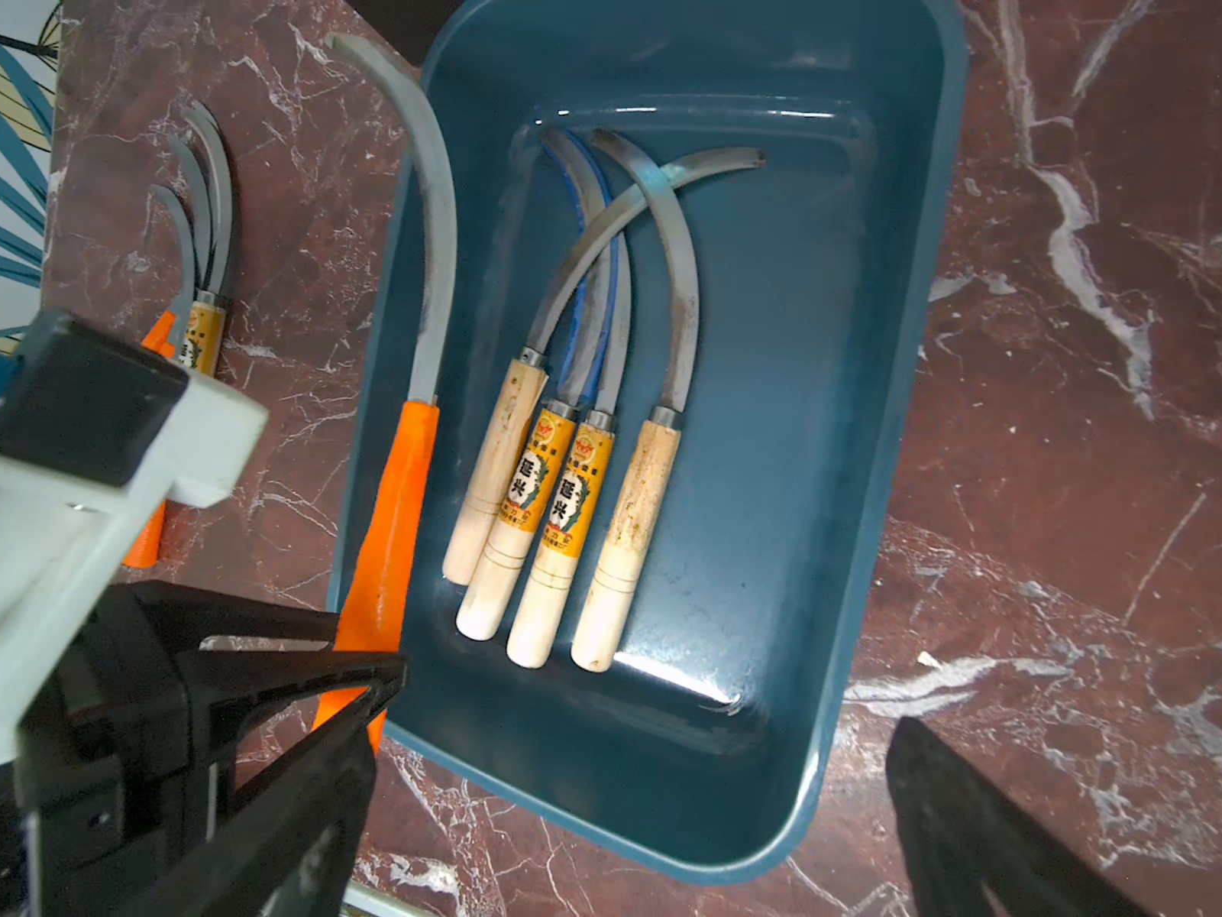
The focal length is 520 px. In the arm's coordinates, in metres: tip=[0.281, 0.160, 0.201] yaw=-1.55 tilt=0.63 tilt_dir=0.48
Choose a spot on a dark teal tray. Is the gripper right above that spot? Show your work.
Dark teal tray: at (667, 756)
Where the gripper would land: (736, 589)
Error right in the picture ~ -0.034 m
Error up in the picture ~ -0.076 m
Picture right, in the arm's axes = (cos(yaw), sin(yaw)) = (cos(-1.55), sin(-1.55)) = (0.021, -1.000)
Picture up, in the arm's axes = (-sin(yaw), cos(yaw)) = (1.000, 0.021)
Move = error right * picture right + error up * picture up = -0.034 * (0.021, -1.000) + (-0.076) * (1.000, 0.021) = (-0.077, 0.032) m
Target = tip + move = (0.281, 0.160) + (-0.077, 0.032) = (0.204, 0.192) m
Distance to move = sqrt((-0.077)**2 + 0.032**2) = 0.083 m
Lined up (within 0.02 m)? 0.083 >= 0.02, so no
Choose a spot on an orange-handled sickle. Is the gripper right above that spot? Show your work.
Orange-handled sickle: at (372, 616)
Where the gripper would land: (736, 589)
Error right in the picture ~ -0.127 m
Error up in the picture ~ 0.001 m
Picture right, in the arm's axes = (cos(yaw), sin(yaw)) = (cos(-1.55), sin(-1.55)) = (0.021, -1.000)
Picture up, in the arm's axes = (-sin(yaw), cos(yaw)) = (1.000, 0.021)
Move = error right * picture right + error up * picture up = -0.127 * (0.021, -1.000) + 0.001 * (1.000, 0.021) = (-0.002, 0.127) m
Target = tip + move = (0.281, 0.160) + (-0.002, 0.127) = (0.279, 0.287) m
Distance to move = sqrt((-0.002)**2 + 0.127**2) = 0.127 m
Lined up (within 0.02 m)? 0.127 >= 0.02, so no
